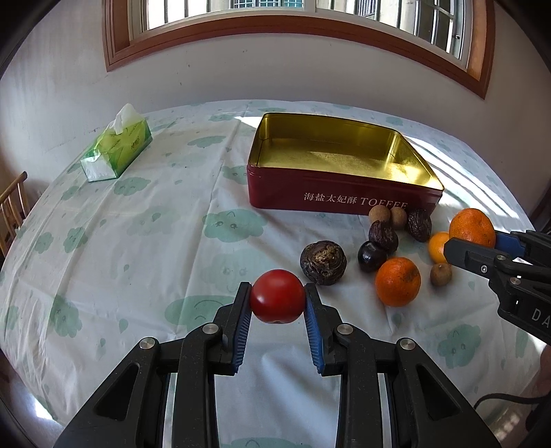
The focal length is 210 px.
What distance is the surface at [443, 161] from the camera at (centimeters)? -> 35.1
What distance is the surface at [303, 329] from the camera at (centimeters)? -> 14.6
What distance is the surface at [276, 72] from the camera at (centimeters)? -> 53.3
